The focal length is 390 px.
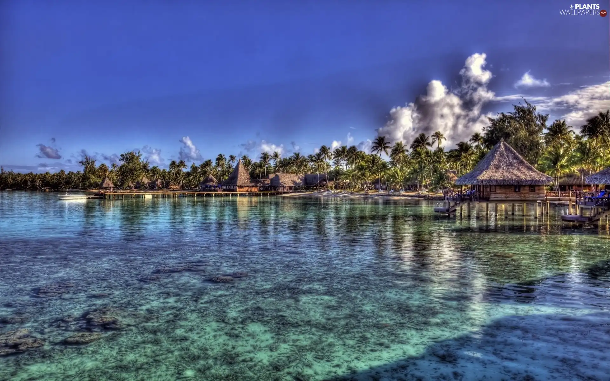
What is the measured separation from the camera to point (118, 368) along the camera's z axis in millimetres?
5980

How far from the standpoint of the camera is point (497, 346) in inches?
262

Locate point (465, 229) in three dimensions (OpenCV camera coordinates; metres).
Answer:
(9.58, 2.34, 23.42)

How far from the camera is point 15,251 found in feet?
53.8

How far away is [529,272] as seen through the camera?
12.0 metres

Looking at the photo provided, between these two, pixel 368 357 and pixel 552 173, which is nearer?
pixel 368 357

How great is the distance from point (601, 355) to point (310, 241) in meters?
13.6

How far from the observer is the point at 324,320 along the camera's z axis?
803cm

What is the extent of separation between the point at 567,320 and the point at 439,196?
54128 mm

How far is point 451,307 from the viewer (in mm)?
8711

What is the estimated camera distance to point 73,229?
81.3 ft

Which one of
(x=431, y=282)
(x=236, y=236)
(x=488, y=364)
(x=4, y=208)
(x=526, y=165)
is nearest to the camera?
(x=488, y=364)

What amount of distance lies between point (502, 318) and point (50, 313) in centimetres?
954

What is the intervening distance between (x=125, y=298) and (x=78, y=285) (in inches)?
87.0

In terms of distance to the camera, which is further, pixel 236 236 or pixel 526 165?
pixel 526 165

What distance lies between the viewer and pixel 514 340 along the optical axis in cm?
691

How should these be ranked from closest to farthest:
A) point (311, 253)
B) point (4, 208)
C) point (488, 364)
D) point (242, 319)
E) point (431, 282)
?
point (488, 364), point (242, 319), point (431, 282), point (311, 253), point (4, 208)

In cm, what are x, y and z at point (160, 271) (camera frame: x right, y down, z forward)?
(-465, 260, 1262)

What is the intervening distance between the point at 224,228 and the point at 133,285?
14.4 m

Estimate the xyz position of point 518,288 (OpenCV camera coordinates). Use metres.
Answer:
(5.55, 2.54, 10.18)

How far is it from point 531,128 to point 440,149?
2195 centimetres

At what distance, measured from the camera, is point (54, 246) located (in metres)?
17.9

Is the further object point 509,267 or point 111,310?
point 509,267
